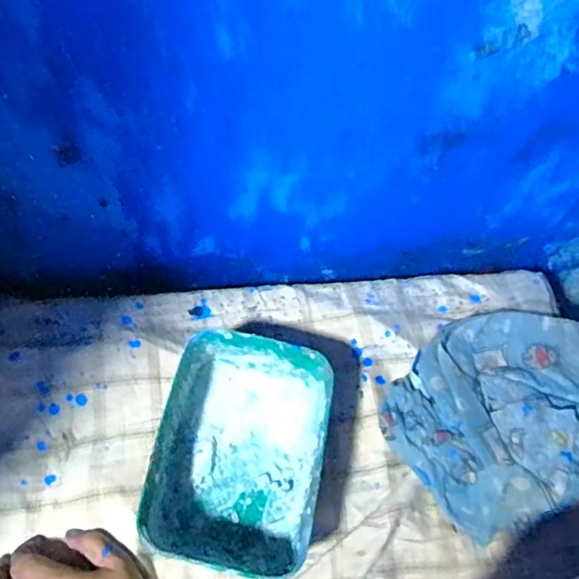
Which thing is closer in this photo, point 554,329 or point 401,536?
point 401,536

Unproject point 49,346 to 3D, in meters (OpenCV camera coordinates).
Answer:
(-0.247, 0.058, 0.593)

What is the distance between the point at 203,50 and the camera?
472 millimetres

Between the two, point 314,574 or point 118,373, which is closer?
point 314,574

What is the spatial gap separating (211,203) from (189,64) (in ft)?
0.581

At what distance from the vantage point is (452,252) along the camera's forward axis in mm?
801

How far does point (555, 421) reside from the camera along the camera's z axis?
0.576 m

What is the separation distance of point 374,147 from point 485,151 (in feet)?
0.419

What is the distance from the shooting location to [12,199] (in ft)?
1.899

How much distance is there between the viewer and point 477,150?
25.15 inches

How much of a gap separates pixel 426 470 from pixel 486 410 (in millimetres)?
84

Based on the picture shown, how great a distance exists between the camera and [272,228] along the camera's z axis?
0.691 metres

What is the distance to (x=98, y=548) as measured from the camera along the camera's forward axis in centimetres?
49.8

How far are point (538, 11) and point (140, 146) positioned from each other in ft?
1.161

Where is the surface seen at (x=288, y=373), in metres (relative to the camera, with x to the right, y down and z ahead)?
(-0.002, 0.084, 0.594)

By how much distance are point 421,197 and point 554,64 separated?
0.196 metres

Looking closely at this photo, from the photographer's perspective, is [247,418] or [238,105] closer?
[238,105]

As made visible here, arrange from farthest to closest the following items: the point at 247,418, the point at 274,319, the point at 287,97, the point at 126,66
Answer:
the point at 274,319 > the point at 247,418 > the point at 287,97 > the point at 126,66

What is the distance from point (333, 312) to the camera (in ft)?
2.128

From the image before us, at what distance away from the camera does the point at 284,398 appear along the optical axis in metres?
0.590

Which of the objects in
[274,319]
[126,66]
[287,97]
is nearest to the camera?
[126,66]

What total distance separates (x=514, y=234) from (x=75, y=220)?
1.788ft

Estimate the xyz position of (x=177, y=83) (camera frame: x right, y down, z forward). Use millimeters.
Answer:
(-94, -172, 494)
